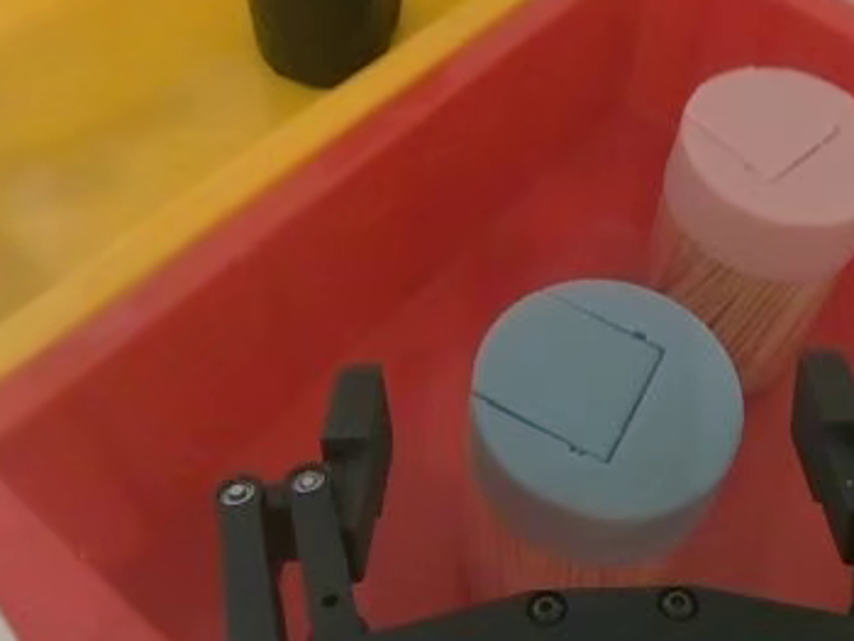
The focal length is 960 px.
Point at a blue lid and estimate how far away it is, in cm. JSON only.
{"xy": [606, 391], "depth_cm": 16.6}
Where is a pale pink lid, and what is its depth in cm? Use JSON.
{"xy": [779, 164], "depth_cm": 20.9}
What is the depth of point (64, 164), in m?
0.297
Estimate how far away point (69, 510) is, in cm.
19.3
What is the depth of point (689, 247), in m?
0.219
